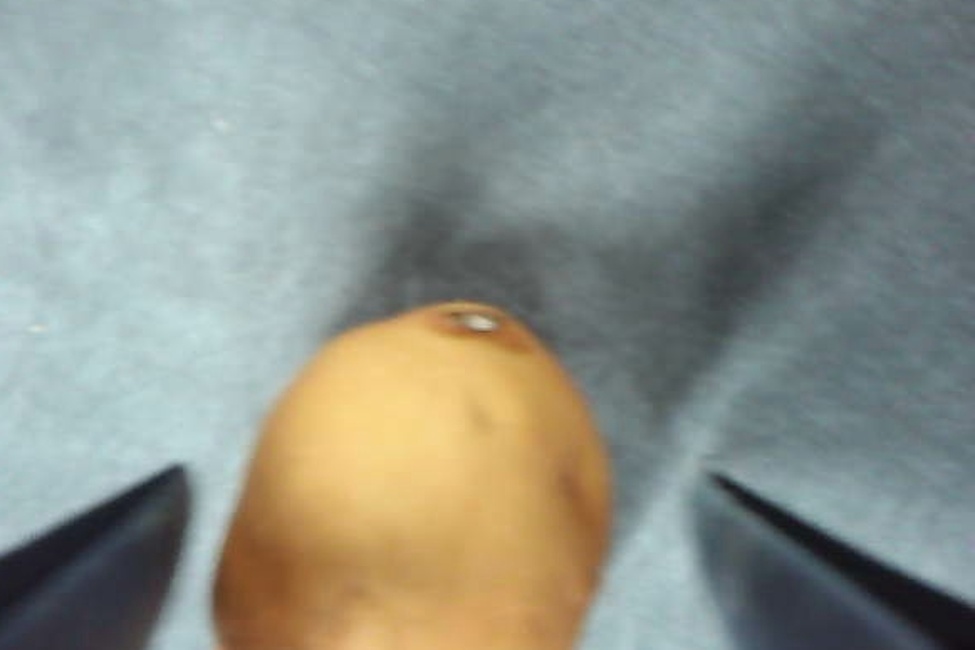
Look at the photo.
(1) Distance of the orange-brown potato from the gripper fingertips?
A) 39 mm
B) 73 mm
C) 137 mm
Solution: A
